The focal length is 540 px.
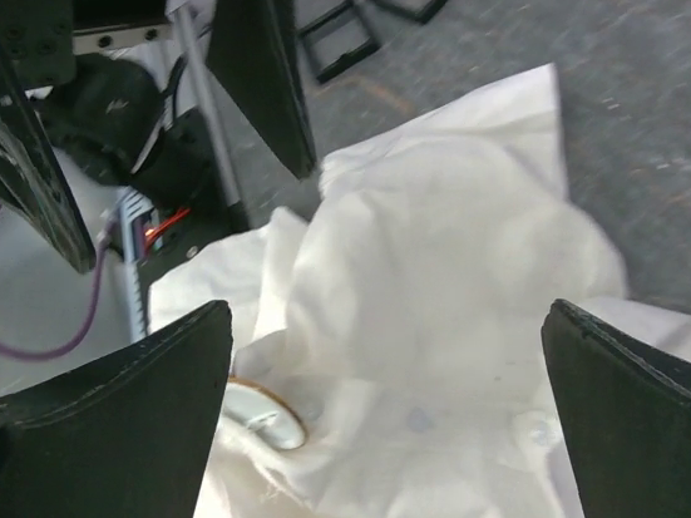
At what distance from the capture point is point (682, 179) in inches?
12.61

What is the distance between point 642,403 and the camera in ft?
0.283

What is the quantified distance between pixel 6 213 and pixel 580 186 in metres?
0.633

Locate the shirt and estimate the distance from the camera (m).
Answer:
[440, 260], 0.309 m

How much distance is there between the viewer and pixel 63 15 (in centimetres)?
19.4

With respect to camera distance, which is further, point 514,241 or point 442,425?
point 514,241

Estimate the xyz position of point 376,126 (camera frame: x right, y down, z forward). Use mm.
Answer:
(28, -114, 460)

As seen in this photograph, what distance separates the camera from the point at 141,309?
489mm

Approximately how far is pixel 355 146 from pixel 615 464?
0.374 metres

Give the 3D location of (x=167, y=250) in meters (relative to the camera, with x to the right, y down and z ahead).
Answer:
(-0.158, -0.008, 0.501)

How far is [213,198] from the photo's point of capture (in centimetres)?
50.4

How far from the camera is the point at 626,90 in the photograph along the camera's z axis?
364mm

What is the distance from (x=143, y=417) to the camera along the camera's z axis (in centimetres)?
9.9

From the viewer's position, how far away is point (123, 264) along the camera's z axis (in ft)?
1.734

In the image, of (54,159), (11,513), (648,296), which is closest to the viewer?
(11,513)

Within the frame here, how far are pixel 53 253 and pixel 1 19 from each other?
0.451m

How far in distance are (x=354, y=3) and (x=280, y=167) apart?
193mm

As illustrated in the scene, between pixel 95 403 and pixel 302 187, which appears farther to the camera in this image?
pixel 302 187
